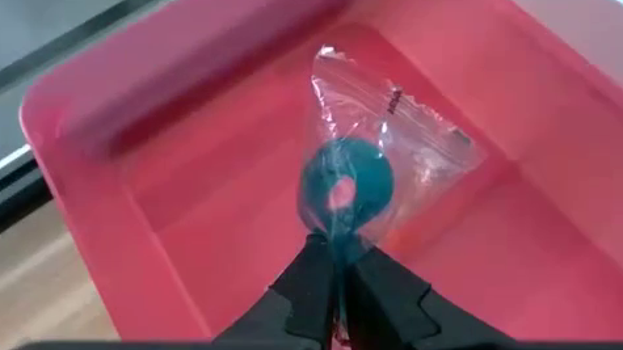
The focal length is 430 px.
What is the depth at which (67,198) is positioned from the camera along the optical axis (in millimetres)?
152

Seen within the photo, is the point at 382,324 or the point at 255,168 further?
the point at 255,168

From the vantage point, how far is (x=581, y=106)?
0.535 ft

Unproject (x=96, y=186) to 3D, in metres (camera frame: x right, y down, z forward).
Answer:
(-0.098, 0.005, 0.190)

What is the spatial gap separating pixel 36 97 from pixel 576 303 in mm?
243

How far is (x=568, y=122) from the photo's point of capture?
173mm

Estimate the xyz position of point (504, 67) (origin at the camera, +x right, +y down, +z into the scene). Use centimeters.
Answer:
(8.3, -4.6, 18.4)

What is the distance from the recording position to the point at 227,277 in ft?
0.655

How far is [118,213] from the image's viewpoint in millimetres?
200

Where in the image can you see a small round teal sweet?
[344, 188]

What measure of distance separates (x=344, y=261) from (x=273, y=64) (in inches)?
6.86

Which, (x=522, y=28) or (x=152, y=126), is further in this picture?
(x=152, y=126)

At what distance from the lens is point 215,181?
0.219m

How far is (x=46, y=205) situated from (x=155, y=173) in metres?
0.060

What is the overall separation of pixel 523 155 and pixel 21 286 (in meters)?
0.254

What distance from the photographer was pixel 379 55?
0.788 ft

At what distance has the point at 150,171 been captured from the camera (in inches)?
8.77

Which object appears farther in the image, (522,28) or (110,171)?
(110,171)
